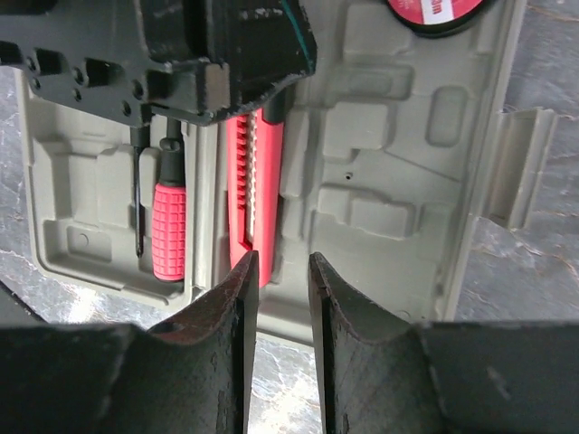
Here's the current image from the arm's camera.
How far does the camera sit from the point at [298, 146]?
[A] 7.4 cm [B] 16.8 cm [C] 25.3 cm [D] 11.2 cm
[B]
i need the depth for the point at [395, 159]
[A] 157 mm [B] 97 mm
[A]
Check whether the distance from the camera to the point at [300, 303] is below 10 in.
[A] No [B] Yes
[B]
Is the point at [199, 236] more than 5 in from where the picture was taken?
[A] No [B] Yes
[B]
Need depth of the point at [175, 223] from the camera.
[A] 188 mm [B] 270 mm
[A]
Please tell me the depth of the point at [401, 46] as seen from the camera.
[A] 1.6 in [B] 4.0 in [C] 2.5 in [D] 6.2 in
[D]
